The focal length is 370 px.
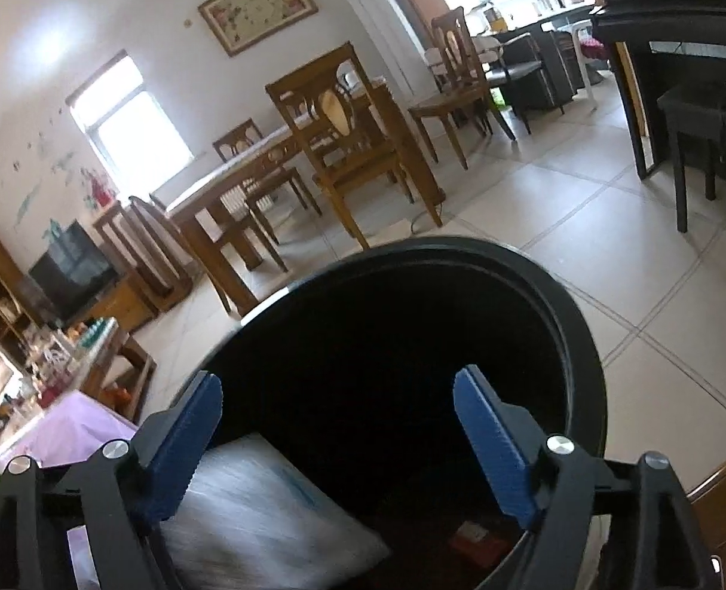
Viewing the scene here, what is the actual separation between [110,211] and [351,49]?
2.52 m

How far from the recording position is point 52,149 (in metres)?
2.45

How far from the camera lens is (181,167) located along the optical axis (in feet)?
9.77

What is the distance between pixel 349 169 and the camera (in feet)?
5.52

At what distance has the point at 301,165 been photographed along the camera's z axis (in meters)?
2.93

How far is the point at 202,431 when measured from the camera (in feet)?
0.32

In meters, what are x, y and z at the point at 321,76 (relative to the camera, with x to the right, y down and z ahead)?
(-0.163, -0.908, 1.332)

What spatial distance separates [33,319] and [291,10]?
416.7 centimetres

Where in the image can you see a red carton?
(478,538)

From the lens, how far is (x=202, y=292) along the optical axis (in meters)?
2.87

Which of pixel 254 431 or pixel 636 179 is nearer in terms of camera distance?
pixel 254 431

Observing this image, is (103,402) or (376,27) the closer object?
(103,402)

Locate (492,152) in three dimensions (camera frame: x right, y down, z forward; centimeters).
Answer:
(86.1, -92.6, 219.1)

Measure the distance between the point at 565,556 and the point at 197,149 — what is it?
3534mm

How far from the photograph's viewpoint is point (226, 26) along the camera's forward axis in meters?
2.48

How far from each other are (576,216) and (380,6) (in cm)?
247.8

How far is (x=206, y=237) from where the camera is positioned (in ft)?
6.23

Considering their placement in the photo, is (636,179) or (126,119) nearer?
(636,179)
